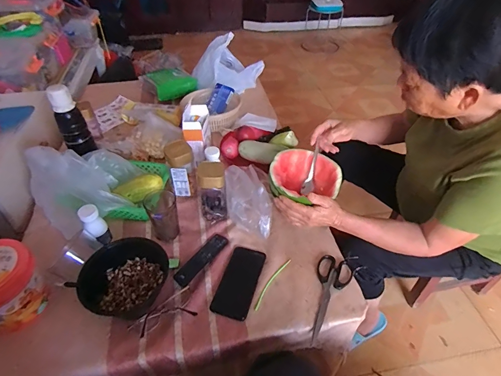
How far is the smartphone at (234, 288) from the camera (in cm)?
69.9
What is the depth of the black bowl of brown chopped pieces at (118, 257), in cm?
65.8
